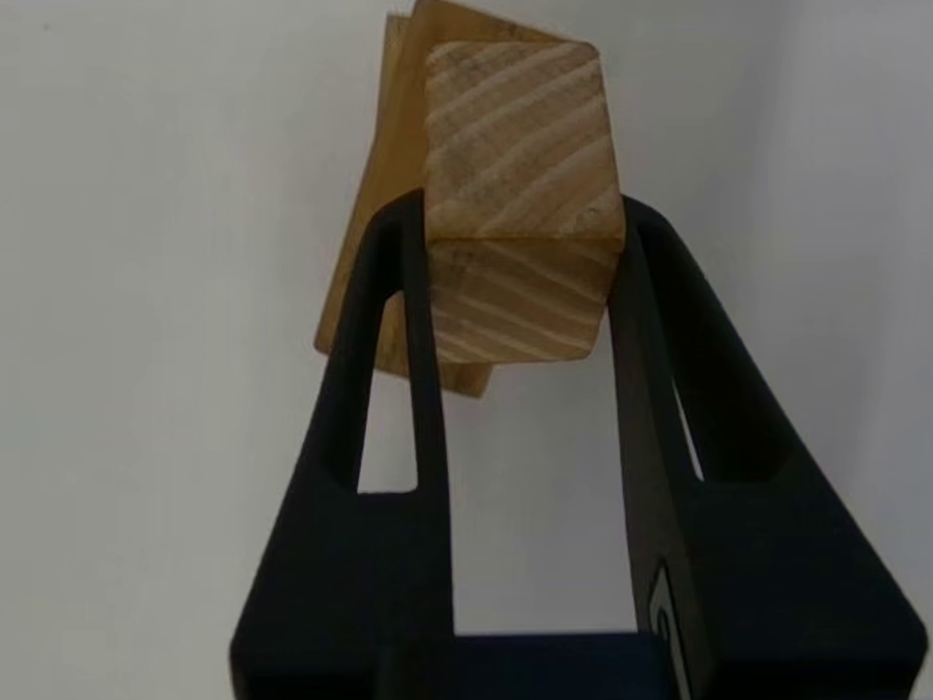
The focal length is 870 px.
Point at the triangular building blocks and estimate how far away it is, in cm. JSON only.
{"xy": [520, 202], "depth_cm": 11.0}
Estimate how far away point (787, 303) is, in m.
0.177
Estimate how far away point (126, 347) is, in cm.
18.1
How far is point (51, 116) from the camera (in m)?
0.171
